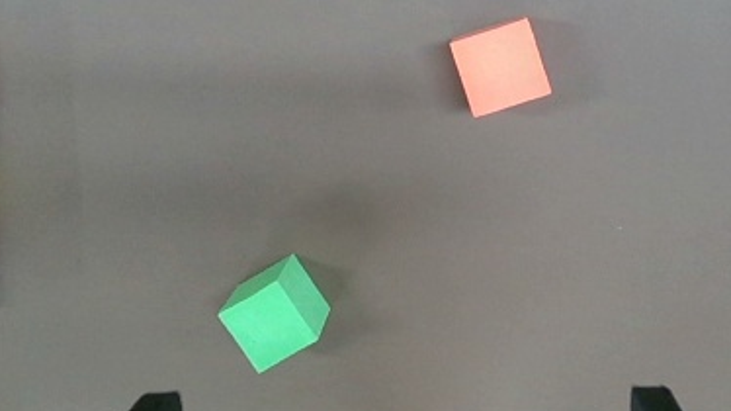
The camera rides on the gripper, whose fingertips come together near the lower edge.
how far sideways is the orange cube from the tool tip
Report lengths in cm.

Right by 5 cm.

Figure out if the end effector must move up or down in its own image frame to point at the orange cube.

Up.

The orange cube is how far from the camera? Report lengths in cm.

57 cm.

